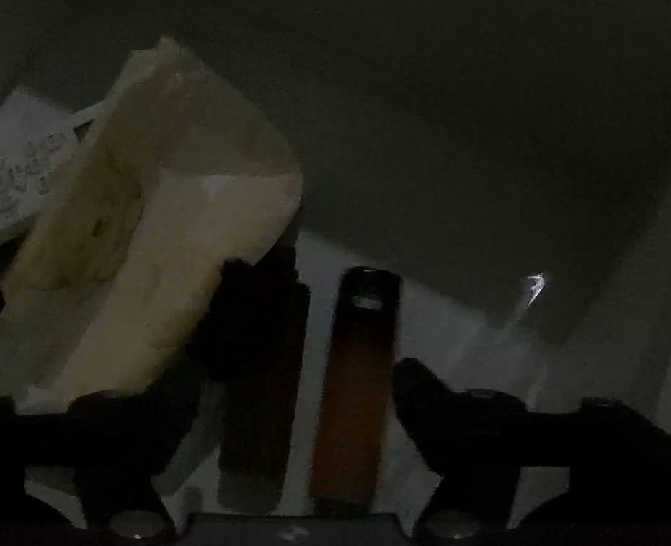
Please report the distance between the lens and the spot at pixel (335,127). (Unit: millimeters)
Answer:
That's 239 mm.
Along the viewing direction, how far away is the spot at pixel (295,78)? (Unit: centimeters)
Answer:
Looks like 24.7 cm.
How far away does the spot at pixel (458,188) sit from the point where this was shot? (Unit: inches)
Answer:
Looks like 9.0 in.
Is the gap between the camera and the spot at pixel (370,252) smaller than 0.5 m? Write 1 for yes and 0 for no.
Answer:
1
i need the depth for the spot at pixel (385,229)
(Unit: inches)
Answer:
Around 8.8 in.
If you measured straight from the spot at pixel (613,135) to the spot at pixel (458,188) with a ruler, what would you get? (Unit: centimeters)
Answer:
Roughly 7.5 cm.
